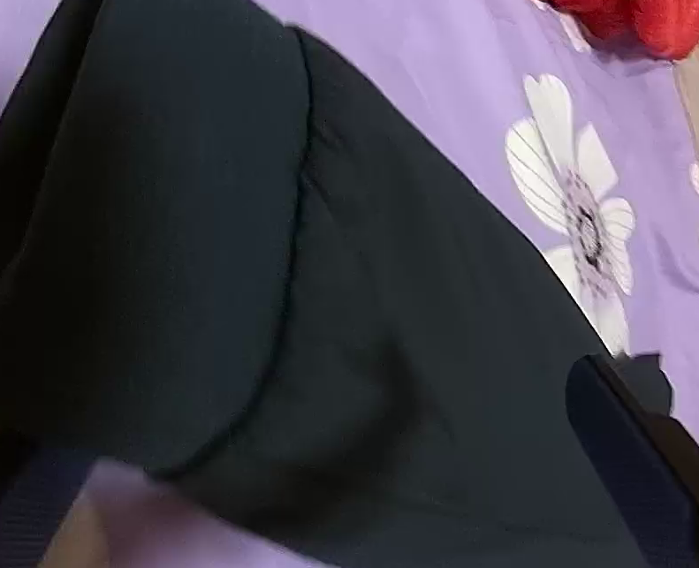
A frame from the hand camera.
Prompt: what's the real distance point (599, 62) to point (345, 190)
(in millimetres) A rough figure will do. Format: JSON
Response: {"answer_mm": 461}

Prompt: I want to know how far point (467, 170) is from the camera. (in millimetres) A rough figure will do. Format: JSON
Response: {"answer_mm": 221}

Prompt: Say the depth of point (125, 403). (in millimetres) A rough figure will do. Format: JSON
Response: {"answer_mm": 96}

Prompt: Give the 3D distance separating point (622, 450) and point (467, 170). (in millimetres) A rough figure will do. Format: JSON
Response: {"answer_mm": 155}

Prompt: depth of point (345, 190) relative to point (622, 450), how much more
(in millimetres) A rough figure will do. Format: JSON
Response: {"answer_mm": 62}

